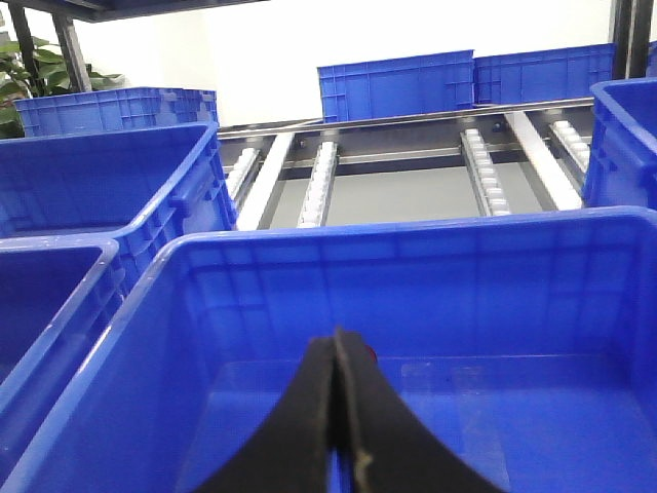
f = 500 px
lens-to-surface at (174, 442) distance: 430 millimeters
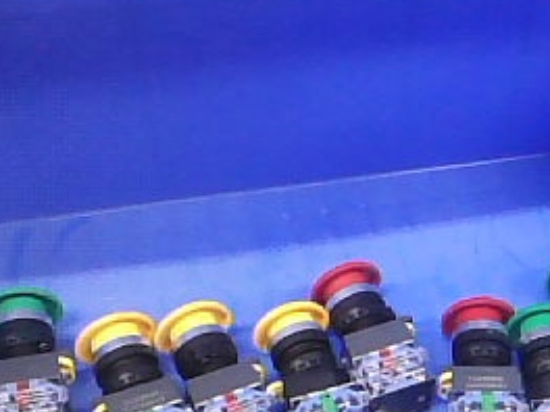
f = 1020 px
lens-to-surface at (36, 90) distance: 514 millimeters
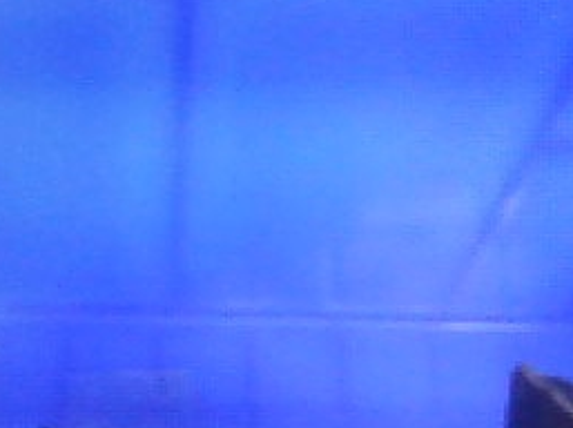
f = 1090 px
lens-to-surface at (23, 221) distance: 220 millimeters
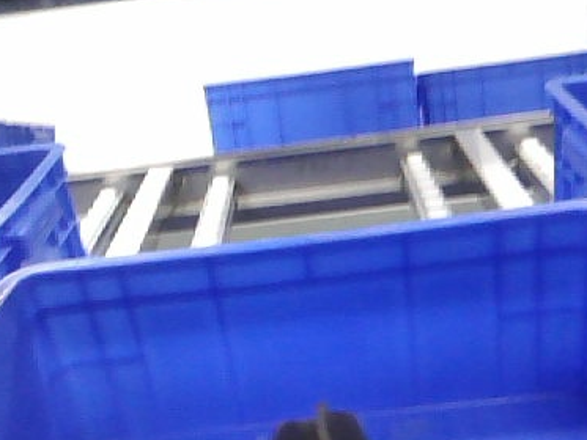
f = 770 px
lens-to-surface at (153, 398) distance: 583 millimeters
